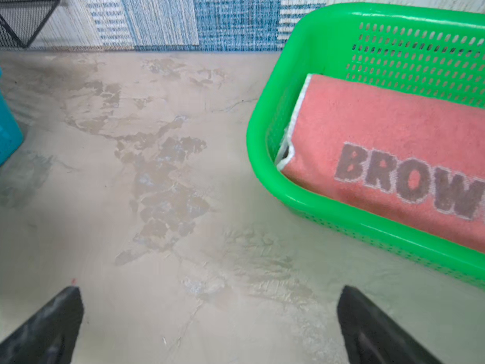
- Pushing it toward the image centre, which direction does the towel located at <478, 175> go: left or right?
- Left
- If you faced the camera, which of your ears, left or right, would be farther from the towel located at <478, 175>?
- Right
